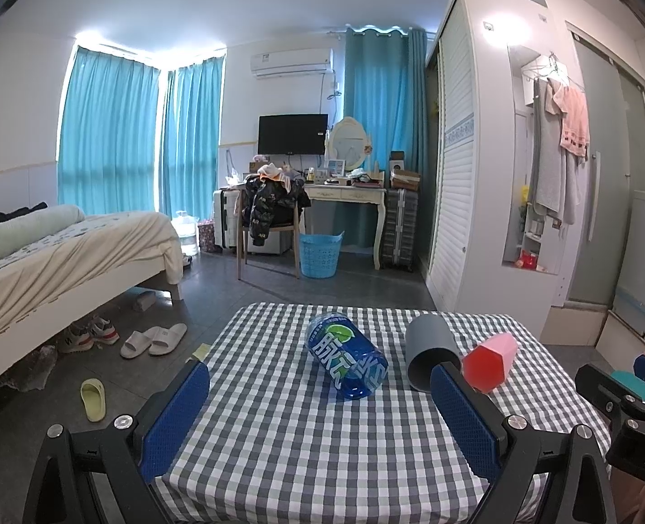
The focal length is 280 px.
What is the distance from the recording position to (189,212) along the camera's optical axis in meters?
3.284

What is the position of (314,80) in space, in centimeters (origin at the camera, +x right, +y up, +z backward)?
(-7.6, 191.8, -249.1)

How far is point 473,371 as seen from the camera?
0.307 m

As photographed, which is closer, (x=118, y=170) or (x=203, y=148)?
(x=118, y=170)

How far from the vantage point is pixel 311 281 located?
211.2 centimetres

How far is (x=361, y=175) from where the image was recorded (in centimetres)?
232.0

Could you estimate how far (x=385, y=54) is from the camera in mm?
2268

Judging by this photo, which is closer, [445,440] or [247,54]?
[445,440]

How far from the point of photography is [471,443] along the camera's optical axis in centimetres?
6.4

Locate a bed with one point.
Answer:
[58, 256]

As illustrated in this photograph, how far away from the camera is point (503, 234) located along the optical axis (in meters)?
1.110

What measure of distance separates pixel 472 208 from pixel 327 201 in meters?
1.777

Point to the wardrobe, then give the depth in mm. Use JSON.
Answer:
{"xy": [474, 179], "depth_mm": 1092}

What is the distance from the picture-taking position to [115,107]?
84.99 inches

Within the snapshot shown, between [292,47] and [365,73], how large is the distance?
0.850m

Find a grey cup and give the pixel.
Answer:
(429,351)

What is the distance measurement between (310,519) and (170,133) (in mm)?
4025

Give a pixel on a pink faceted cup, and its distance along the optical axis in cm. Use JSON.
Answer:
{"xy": [490, 367], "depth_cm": 28.9}

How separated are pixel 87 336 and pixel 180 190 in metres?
2.649

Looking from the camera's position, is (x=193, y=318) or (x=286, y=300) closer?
(x=193, y=318)

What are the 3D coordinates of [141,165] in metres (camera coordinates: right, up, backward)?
(-2.245, 1.268, -2.810)
